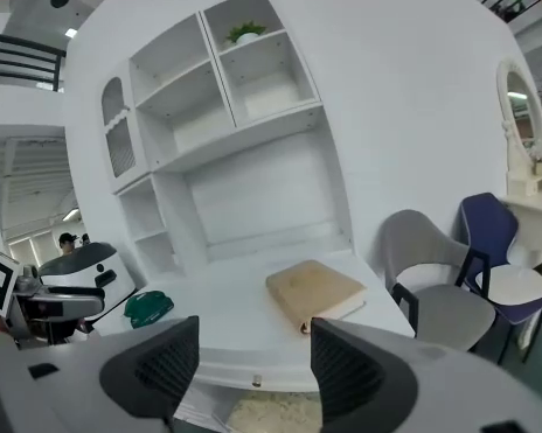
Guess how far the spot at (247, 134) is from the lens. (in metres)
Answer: 0.64 metres
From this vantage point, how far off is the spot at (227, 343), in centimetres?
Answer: 31 centimetres
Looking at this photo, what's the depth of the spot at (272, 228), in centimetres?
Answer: 88 centimetres
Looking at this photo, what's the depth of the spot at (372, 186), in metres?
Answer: 0.77 metres
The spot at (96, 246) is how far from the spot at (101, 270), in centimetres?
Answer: 16 centimetres
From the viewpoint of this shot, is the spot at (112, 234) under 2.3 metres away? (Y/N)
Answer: Y
